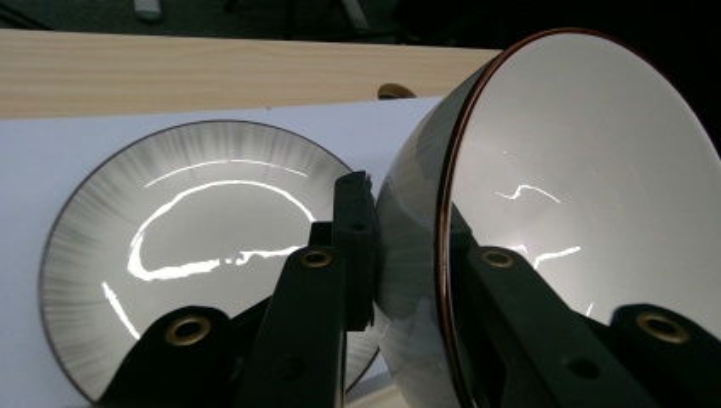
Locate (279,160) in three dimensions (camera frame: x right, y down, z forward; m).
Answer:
(-0.056, -0.030, 0.254)

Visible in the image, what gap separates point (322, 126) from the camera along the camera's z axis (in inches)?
11.78

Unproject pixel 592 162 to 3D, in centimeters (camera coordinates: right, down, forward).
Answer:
(9.4, -1.7, 14.9)

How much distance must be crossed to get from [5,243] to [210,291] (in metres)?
0.107

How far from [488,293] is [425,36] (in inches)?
56.76

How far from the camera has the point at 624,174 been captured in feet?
0.469

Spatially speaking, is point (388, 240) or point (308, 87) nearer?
point (388, 240)

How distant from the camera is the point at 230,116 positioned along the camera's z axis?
0.277m

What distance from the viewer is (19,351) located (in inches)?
6.87

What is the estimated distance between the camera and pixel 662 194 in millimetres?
135

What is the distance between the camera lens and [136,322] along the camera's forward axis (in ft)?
0.622

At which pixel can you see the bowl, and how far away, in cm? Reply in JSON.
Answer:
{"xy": [587, 170], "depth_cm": 15.0}

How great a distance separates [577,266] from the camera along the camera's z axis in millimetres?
160

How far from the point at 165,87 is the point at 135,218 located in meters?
0.135

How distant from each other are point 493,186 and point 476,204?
0.010 meters

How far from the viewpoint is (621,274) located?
15.0 cm

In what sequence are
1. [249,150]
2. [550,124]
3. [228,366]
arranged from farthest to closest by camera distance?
[249,150]
[550,124]
[228,366]

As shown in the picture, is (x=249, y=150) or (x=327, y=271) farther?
(x=249, y=150)
